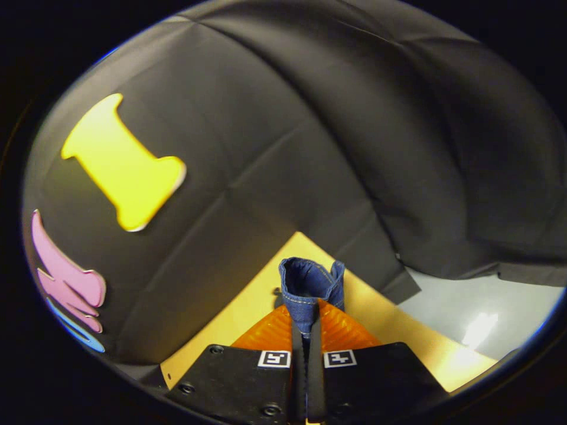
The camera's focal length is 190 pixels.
Seen from the camera, the surface at (310, 323) lies at a depth of 4 in.
As the crow flies, the surface at (161, 163) to the surface at (405, 184) is 21 in.
In terms of distance to the camera, between the surface at (354, 298) and the surface at (382, 167) the larger belongs to the surface at (382, 167).
The depth of the surface at (405, 184) is 16 in.
In the real scene, the surface at (354, 298) and the surface at (419, 159) are separated by 14 in, point to point.
The surface at (419, 159) sits 13 in from the camera.
